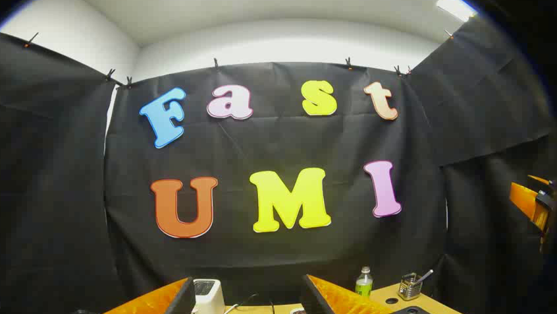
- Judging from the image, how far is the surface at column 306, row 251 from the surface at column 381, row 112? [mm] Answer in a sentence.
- The distance of the surface at column 306, row 251 from the surface at column 381, row 112 is about 902 mm.
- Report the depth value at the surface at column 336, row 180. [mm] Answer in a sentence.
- The distance from the camera to the surface at column 336, row 180 is 928 mm.
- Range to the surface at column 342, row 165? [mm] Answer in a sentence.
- Measured from the camera, the surface at column 342, row 165 is 950 mm away.
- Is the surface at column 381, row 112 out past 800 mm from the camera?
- yep
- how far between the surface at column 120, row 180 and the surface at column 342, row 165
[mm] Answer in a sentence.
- The distance from the surface at column 120, row 180 to the surface at column 342, row 165 is 1059 mm.
